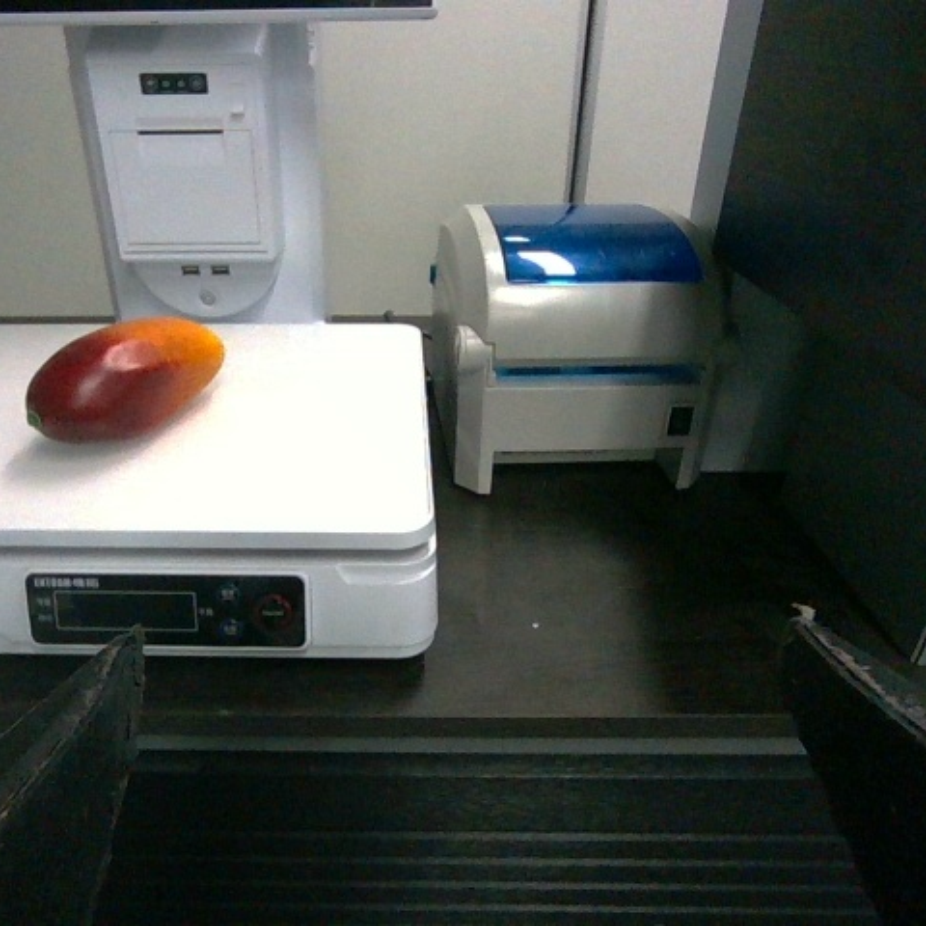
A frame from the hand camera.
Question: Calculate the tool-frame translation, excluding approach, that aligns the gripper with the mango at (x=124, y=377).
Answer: left: 14.6 centimetres, down: 8.4 centimetres

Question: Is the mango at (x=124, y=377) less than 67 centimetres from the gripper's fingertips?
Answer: yes

